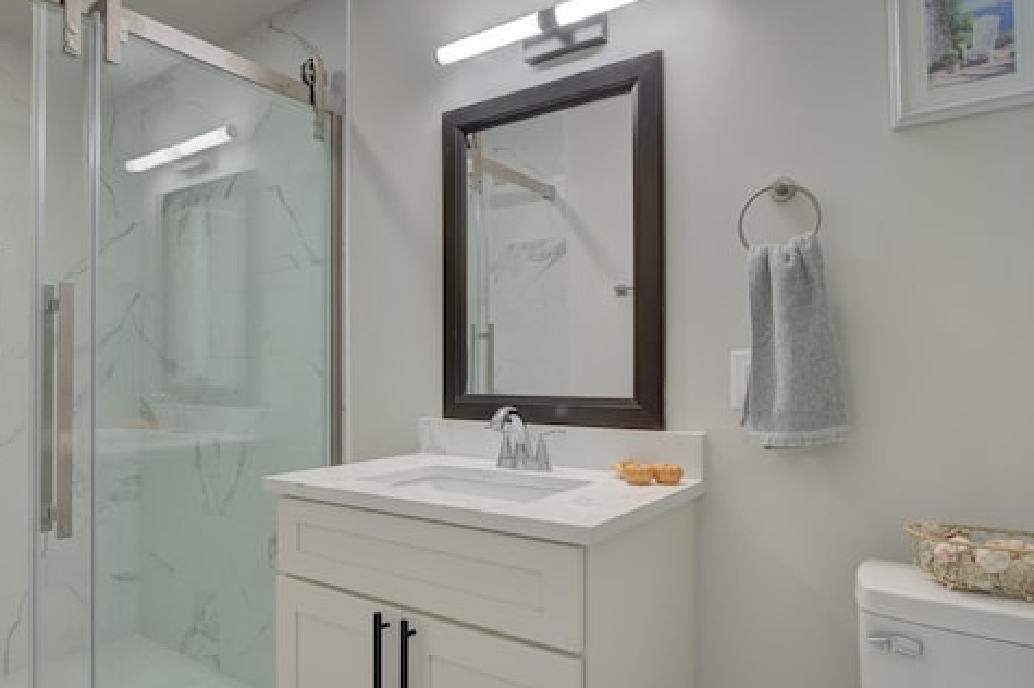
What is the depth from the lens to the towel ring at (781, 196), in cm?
140.4
